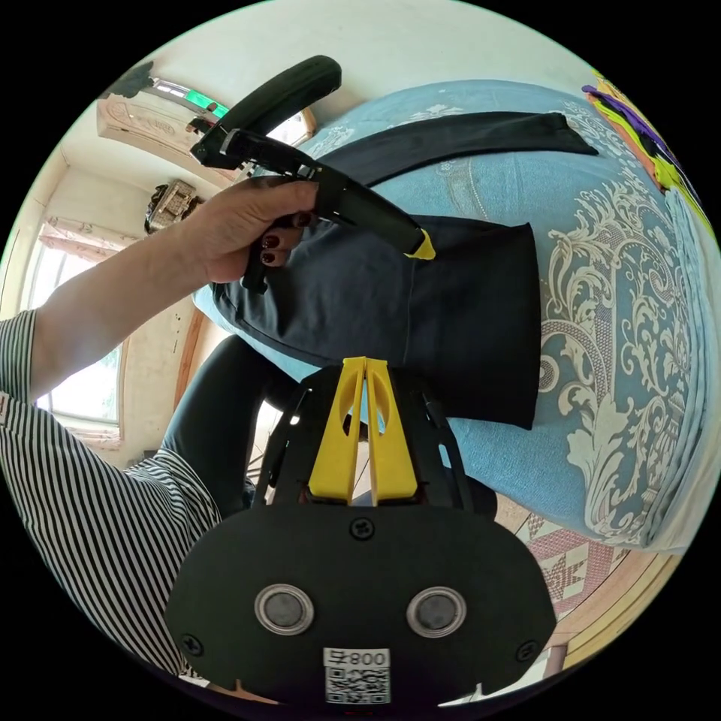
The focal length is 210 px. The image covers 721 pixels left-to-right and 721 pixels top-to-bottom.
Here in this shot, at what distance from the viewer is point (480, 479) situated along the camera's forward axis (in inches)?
5.81

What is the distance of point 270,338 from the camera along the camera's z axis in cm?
30.1

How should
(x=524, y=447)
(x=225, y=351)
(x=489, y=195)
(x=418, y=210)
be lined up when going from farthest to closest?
1. (x=225, y=351)
2. (x=418, y=210)
3. (x=489, y=195)
4. (x=524, y=447)

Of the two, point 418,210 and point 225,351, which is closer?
point 418,210

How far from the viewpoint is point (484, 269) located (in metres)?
0.167

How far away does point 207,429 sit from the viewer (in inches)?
12.31

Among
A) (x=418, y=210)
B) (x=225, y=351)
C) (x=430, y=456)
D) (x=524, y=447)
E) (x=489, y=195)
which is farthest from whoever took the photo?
(x=225, y=351)

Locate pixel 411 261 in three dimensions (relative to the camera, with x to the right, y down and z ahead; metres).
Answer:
(0.053, -0.113, 0.210)

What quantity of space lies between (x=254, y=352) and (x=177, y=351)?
2.904m

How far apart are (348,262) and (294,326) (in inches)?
4.46

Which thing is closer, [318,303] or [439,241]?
[439,241]

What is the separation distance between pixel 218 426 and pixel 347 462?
1.245 ft

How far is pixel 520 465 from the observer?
125 millimetres

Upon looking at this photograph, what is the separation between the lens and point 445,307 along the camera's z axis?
18.2 cm

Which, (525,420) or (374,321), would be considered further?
(374,321)

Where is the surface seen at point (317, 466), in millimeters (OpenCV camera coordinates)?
(-16, 34, 65)

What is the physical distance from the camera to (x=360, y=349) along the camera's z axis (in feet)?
0.721

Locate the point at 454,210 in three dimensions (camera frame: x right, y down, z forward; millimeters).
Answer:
(107, -182, 193)

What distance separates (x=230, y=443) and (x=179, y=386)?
3178 mm

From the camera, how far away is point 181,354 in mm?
2255

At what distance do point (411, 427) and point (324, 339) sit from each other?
190mm

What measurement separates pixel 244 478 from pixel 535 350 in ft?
1.602

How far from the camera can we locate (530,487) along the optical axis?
0.388 ft
